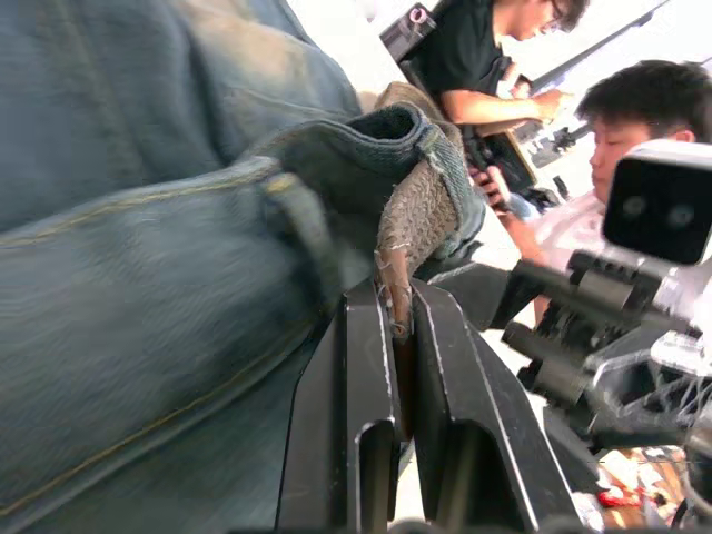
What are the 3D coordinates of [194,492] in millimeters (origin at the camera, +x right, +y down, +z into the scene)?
(-36, 51, 98)

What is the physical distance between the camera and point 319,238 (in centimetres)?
12.8

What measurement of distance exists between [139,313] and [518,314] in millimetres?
161

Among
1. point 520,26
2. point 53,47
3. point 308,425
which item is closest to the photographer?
point 308,425

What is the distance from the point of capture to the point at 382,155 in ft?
0.385

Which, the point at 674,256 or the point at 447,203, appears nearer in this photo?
the point at 447,203

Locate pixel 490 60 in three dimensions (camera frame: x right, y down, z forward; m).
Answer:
(0.372, -0.559, 1.177)

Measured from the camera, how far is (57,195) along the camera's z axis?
0.341 ft

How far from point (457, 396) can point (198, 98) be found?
15.1cm

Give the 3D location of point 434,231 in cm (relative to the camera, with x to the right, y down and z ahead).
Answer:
(2.1, -0.9, 11.2)

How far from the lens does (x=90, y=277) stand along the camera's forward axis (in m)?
0.095

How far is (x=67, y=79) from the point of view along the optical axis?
4.98 inches

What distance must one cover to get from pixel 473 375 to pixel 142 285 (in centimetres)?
7.5

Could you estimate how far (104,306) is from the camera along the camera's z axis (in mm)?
93

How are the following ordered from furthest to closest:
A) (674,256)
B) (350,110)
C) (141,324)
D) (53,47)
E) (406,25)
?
(406,25), (350,110), (674,256), (53,47), (141,324)

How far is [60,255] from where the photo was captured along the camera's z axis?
0.308ft

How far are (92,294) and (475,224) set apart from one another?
10.4 cm

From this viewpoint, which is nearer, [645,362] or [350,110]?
[645,362]

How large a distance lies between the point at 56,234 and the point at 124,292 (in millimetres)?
19

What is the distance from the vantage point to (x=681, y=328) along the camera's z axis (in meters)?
0.156

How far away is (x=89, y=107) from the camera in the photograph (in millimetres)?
127

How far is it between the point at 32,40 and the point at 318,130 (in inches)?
3.35

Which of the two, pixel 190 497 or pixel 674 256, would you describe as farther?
pixel 674 256
